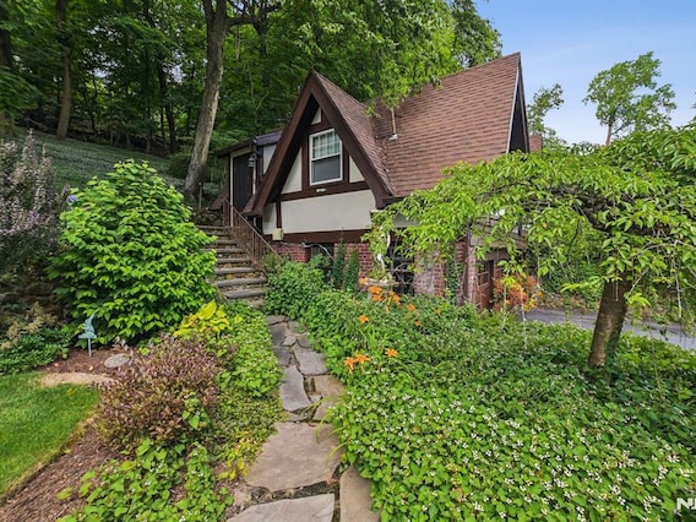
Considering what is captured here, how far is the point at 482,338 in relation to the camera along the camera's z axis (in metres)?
3.63

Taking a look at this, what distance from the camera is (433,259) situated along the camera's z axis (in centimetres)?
311

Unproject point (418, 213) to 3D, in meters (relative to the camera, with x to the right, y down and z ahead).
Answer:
(0.74, -0.49, 3.03)

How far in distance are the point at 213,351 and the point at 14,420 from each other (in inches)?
65.1

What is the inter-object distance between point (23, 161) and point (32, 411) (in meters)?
3.04

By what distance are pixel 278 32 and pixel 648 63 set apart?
23.1 m

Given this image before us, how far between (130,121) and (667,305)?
21.3 metres

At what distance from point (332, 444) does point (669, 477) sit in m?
2.38

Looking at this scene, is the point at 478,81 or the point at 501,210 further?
the point at 478,81

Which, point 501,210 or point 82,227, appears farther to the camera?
point 82,227

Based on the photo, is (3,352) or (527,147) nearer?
(3,352)

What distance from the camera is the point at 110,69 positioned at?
616 inches

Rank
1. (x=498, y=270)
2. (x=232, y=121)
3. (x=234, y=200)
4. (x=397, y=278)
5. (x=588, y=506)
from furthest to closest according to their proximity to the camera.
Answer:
(x=232, y=121)
(x=234, y=200)
(x=498, y=270)
(x=397, y=278)
(x=588, y=506)

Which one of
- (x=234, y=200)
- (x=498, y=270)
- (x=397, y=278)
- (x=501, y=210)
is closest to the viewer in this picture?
(x=501, y=210)

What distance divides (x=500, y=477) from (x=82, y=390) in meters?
4.01

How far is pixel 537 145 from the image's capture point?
1142 centimetres

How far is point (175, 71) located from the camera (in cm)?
1716

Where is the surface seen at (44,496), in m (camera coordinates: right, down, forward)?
(-2.12, 1.65, 2.15)

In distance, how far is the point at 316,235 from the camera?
7.95 metres

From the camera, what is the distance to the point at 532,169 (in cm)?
232

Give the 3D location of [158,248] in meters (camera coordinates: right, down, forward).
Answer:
(-2.79, -0.19, 4.50)

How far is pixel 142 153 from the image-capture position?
16.0 m

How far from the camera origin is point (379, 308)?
452 cm
